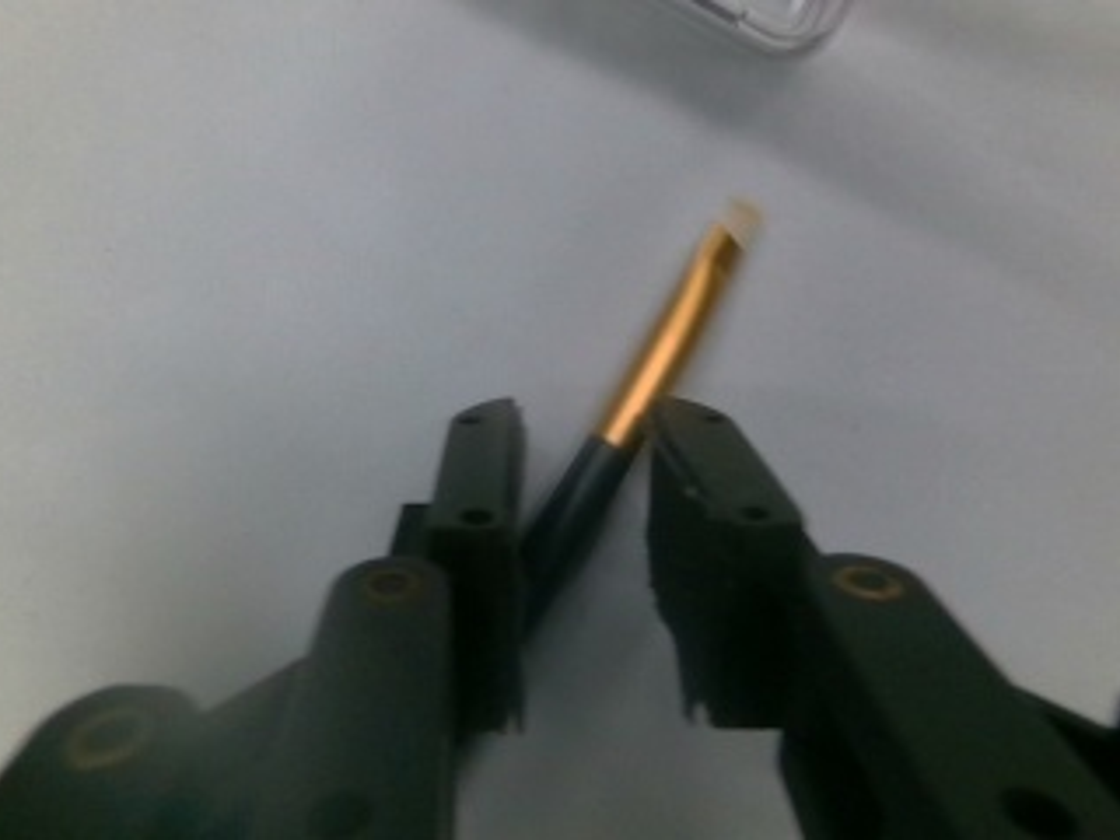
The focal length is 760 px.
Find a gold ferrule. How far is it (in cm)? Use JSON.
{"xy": [659, 365], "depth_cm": 11.3}
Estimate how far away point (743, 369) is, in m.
0.113
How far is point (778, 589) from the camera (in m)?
0.071
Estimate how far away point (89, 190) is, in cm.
12.0
